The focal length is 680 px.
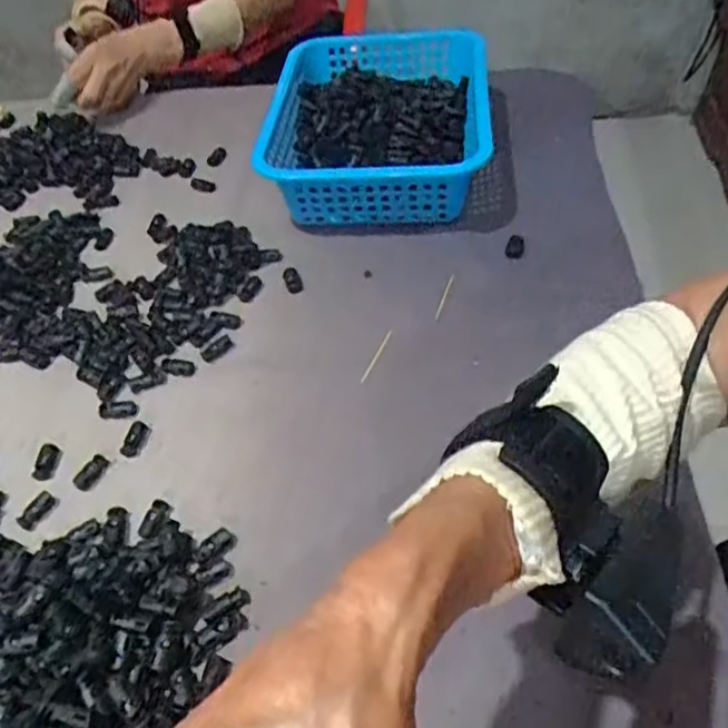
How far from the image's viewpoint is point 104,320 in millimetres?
599

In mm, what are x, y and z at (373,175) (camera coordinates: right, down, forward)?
(9, -170, 610)

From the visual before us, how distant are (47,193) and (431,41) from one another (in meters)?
0.469

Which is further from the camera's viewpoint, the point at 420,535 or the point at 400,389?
the point at 400,389

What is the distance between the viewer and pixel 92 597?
0.408m

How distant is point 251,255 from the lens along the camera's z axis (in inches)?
25.35

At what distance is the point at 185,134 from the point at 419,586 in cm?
77.1

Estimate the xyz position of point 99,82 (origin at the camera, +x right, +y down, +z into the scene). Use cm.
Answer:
(-32.4, -34.4, 83.0)

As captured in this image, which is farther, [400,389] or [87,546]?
[400,389]

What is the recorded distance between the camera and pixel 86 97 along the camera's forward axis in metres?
0.839

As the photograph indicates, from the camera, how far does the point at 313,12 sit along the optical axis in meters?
1.064

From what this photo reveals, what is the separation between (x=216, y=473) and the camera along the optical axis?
1.610ft

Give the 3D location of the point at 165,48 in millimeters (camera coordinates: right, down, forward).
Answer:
(-256, -407, 872)

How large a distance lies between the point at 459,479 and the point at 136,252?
1.748 feet

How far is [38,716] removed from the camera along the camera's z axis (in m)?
0.342

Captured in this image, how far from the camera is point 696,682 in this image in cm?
36.2

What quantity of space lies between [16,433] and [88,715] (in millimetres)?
256

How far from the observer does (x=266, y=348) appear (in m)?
0.581

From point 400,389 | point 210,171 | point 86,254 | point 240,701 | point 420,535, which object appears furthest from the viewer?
point 210,171

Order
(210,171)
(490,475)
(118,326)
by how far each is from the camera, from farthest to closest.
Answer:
(210,171), (118,326), (490,475)

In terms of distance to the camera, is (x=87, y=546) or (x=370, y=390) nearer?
(x=87, y=546)

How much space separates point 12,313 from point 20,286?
0.031m

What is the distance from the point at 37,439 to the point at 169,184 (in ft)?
1.155
